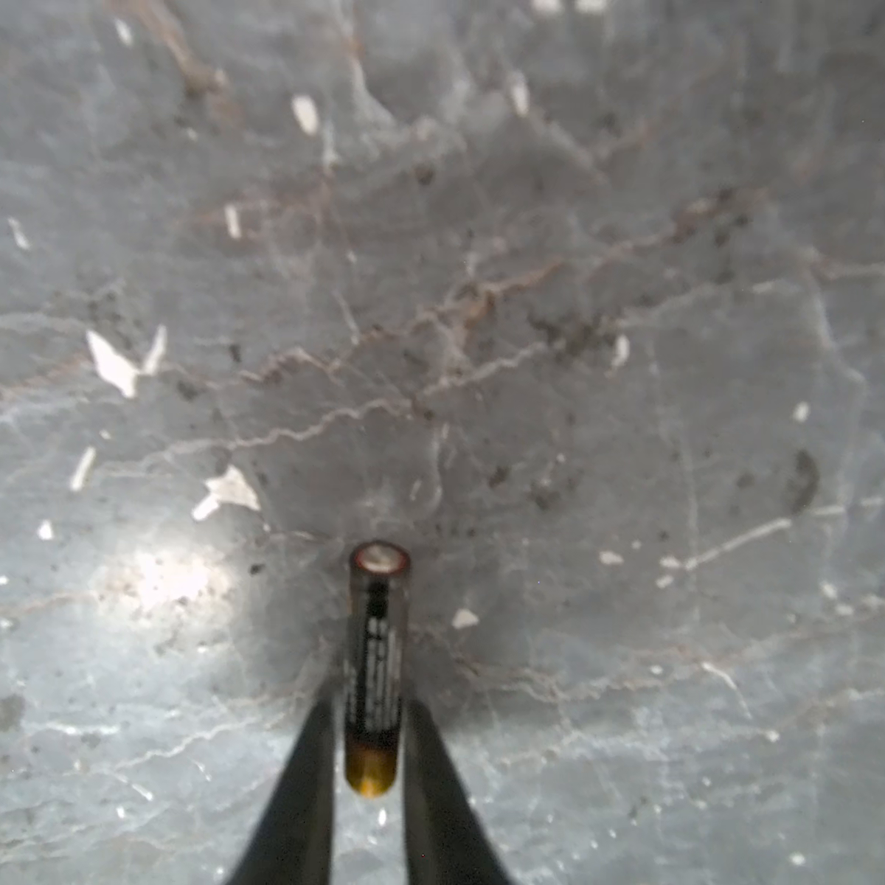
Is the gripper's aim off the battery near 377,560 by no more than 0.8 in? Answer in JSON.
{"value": false}
